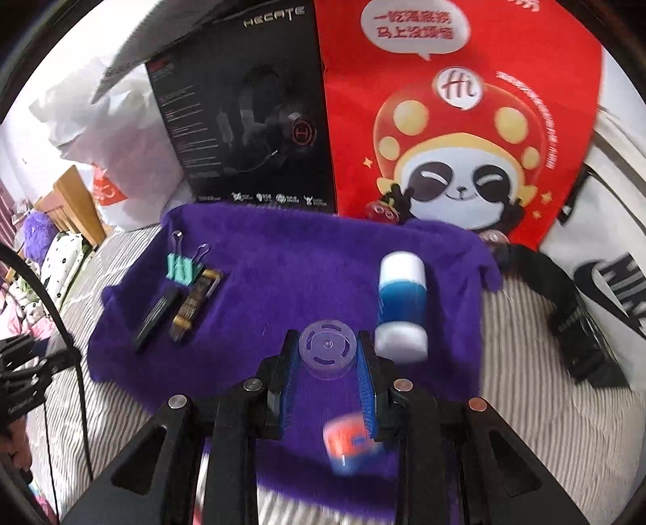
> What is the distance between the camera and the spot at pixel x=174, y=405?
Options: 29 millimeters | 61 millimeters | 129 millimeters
61 millimeters
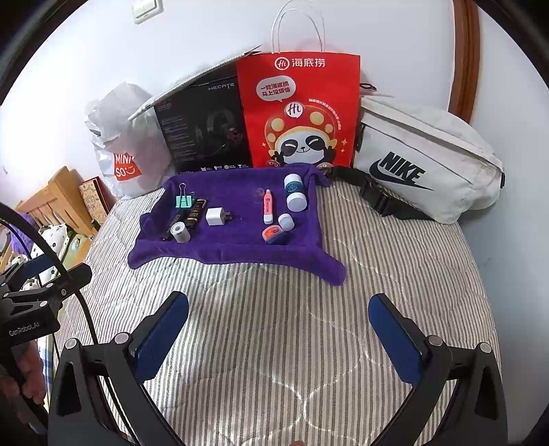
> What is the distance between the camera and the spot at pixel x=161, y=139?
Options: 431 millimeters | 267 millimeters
431 millimeters
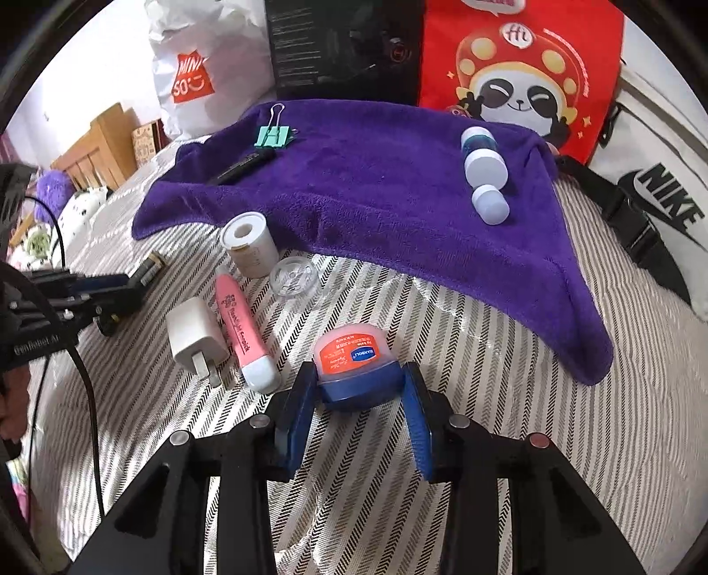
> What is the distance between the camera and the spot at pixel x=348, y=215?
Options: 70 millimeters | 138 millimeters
138 millimeters
